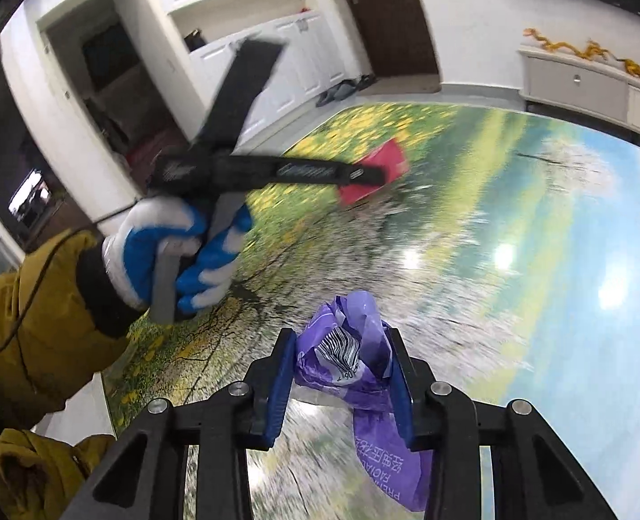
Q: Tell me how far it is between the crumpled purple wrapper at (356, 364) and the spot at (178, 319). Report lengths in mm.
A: 152
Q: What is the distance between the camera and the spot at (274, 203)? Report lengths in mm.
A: 300
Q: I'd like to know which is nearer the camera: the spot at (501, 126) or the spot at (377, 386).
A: spot at (377, 386)
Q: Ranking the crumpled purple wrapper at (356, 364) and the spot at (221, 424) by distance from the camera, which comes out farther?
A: crumpled purple wrapper at (356, 364)
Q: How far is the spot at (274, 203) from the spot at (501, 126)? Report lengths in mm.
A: 285
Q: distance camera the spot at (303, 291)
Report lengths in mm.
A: 198
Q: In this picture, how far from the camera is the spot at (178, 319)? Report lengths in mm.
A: 189
